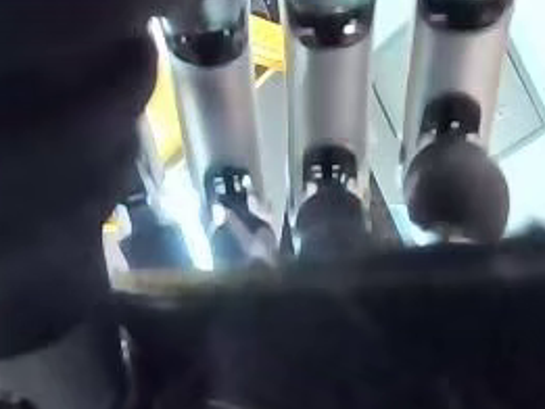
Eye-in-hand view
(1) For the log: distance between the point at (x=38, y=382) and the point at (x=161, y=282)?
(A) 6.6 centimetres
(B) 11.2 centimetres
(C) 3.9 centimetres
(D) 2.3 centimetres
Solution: (D)
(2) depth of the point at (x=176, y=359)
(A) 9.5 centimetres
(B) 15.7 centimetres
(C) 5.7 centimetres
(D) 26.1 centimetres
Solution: (A)
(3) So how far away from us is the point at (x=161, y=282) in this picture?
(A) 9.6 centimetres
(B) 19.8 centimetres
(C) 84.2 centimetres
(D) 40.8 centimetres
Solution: (A)
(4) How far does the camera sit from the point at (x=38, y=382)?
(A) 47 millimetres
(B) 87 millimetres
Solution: (B)
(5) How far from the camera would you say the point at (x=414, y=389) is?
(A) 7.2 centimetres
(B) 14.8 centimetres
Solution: (A)
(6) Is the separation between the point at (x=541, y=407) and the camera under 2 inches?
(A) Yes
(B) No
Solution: (B)
